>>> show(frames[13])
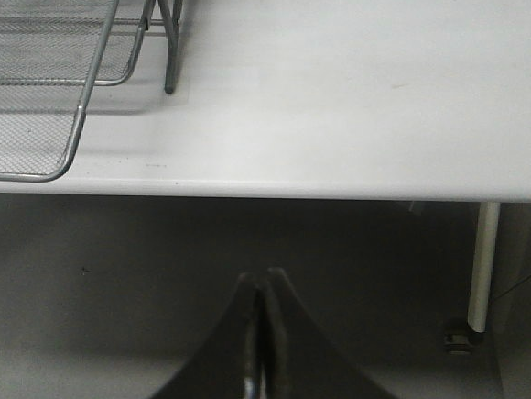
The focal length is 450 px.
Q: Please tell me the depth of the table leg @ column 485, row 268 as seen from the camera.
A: 88.7 cm, roughly.
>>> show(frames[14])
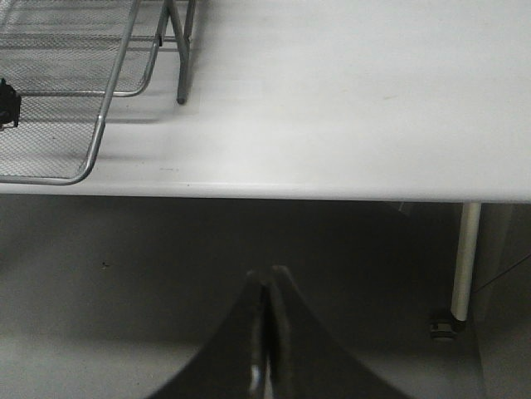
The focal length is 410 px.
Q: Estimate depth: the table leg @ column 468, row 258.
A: Approximately 77.8 cm.
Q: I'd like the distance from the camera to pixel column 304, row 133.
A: 46.0 cm, roughly.
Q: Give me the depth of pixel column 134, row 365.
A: It's 105.7 cm away.
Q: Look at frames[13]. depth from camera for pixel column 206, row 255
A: 117.7 cm or so.
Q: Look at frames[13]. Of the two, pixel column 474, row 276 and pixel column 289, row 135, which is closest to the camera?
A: That would be pixel column 289, row 135.
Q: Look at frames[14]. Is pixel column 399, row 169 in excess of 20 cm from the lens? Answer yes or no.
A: Yes
